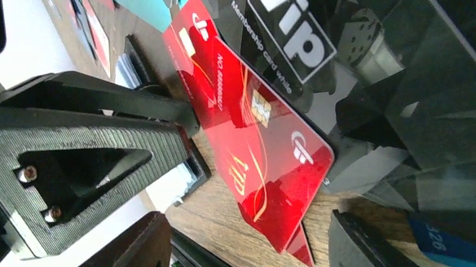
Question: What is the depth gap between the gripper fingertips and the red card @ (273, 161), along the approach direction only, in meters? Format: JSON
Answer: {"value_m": 0.018}

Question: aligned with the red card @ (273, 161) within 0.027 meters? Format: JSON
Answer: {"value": true}

